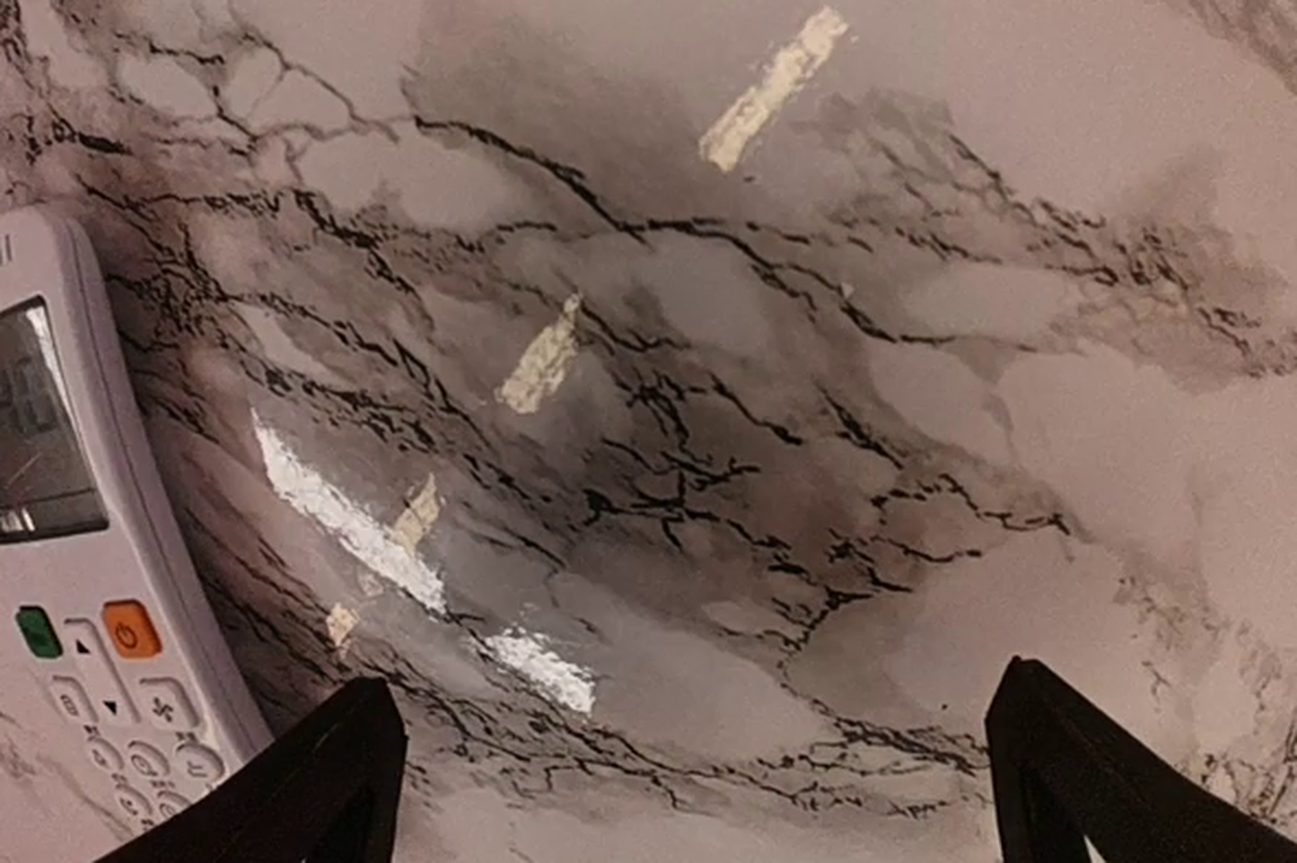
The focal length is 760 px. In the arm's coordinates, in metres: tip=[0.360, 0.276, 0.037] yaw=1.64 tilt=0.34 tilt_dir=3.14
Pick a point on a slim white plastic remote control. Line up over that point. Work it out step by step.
Slim white plastic remote control: at (115, 629)
Spot straight below the gripper: (694, 639)
Offset right in the picture ≈ -0.093 m
Offset up in the picture ≈ 0.006 m
Picture right, in the arm's axes = (cos(yaw), sin(yaw)) = (cos(1.64), sin(1.64)) = (-0.069, 0.998)
Picture up, in the arm's axes = (-sin(yaw), cos(yaw)) = (-0.998, -0.069)
Move = offset right × picture right + offset up × picture up = -0.093 × (-0.069, 0.998) + 0.006 × (-0.998, -0.069) = (0.000, -0.093) m
Goal = tip + move = (0.360, 0.276) + (0.000, -0.093) = (0.360, 0.183) m
Length of the move = √(0.000² + (-0.093)²) = 0.093 m
Lined up to begin with (within 0.02 m)? 0.093 ≥ 0.02, so no
